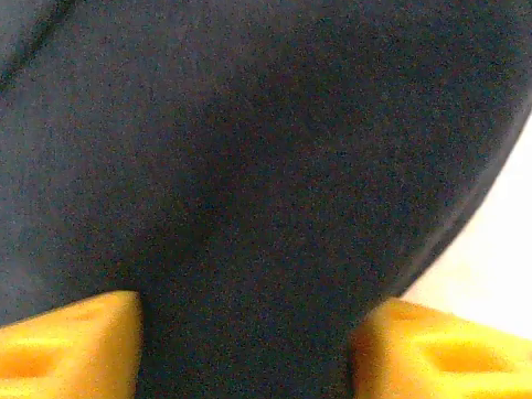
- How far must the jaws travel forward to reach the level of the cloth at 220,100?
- 0.012 m.
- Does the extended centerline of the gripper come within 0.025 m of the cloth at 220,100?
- No.
